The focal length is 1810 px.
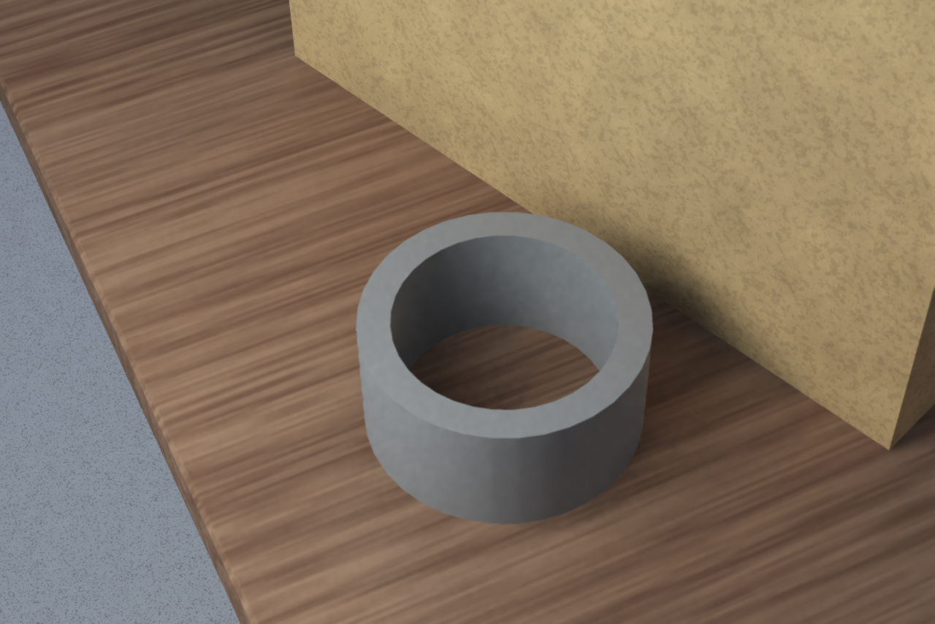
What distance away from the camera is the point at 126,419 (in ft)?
4.581

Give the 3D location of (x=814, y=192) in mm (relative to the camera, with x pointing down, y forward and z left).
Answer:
(-38, 575, -110)

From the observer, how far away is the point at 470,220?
63.3 centimetres

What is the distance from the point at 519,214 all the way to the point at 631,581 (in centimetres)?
13.4

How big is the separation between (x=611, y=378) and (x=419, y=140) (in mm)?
180

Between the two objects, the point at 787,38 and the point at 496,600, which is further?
the point at 496,600

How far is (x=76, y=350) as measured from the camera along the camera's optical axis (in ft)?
4.731

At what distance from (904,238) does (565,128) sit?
14.4cm

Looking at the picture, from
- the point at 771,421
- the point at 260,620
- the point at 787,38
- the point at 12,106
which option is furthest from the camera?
the point at 12,106

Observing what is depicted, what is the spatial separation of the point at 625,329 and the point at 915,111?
0.126 metres

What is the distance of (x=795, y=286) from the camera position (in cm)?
61.0

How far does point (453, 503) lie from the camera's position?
1.982 feet

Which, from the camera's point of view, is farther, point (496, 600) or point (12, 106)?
point (12, 106)

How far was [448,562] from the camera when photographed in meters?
0.598

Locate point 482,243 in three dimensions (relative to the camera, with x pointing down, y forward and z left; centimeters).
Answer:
(-2.4, 63.0, -0.5)

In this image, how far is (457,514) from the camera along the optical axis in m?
0.608

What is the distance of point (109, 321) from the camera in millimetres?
674

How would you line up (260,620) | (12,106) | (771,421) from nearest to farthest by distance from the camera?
(260,620) < (771,421) < (12,106)

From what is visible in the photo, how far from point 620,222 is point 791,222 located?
0.086 meters

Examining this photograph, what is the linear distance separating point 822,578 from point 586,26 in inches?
7.82

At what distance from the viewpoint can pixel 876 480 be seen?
24.31 inches

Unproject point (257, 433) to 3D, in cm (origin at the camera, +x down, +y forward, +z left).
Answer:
(4.2, 63.4, 7.3)
